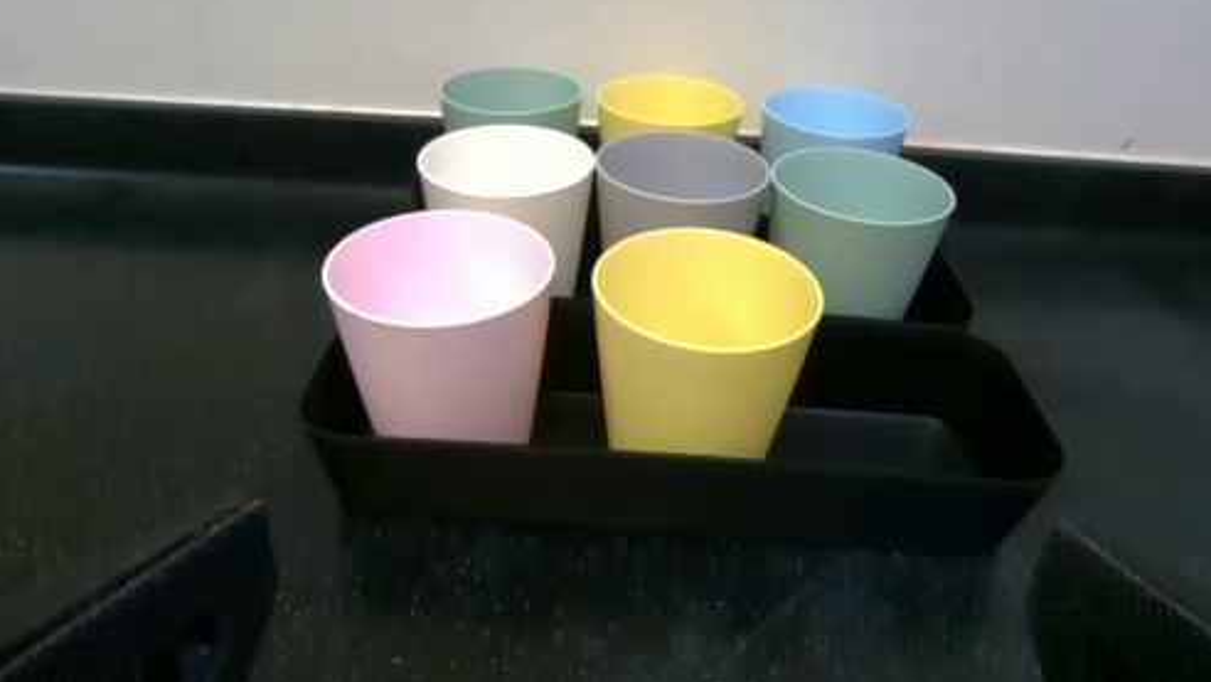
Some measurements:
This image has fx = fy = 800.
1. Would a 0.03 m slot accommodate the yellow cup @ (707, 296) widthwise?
nope
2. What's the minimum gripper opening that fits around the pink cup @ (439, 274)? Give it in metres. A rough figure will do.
About 0.07 m across.
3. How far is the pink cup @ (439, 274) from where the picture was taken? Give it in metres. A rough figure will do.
Maybe 0.30 m.
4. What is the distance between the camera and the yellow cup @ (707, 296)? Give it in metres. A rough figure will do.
The yellow cup @ (707, 296) sits about 0.30 m away.
